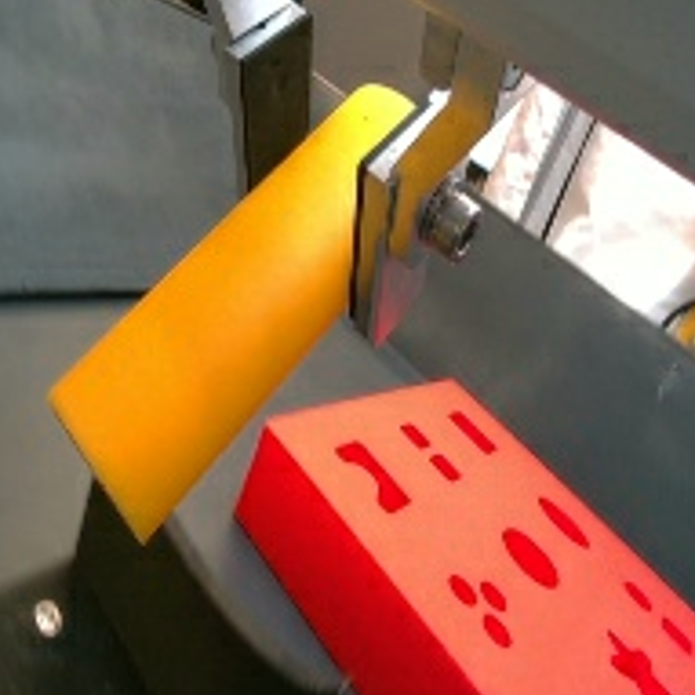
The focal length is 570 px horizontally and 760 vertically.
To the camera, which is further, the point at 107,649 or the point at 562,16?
the point at 107,649

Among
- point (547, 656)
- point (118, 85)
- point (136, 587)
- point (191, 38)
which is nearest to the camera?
point (136, 587)

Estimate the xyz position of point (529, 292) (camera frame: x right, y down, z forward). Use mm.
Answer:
(176, -40, 569)

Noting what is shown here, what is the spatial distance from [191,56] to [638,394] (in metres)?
0.466

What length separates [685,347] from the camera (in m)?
0.513

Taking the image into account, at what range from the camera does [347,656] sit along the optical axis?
0.896 feet

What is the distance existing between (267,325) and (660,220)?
575 millimetres

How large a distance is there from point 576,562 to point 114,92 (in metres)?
0.418

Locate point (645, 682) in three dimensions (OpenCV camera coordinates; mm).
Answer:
(159, 135, 315)

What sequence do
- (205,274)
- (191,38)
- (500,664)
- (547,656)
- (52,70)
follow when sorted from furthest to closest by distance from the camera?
(191,38) → (52,70) → (547,656) → (500,664) → (205,274)

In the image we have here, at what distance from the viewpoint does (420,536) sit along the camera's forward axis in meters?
0.294

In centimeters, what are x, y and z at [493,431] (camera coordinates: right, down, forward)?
(11.1, 4.9, 44.7)

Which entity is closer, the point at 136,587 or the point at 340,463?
the point at 136,587

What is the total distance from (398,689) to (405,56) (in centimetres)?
121.0

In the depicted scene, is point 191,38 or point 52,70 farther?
point 191,38

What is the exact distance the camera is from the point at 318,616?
0.283m

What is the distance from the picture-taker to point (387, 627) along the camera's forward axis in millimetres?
260

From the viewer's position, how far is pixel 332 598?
277mm

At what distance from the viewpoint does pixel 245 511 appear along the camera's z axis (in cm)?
31.0

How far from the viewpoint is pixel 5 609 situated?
0.664ft

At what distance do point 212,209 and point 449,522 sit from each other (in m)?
0.310

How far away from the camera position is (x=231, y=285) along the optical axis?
0.382 ft

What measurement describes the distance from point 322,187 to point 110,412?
5.9 centimetres
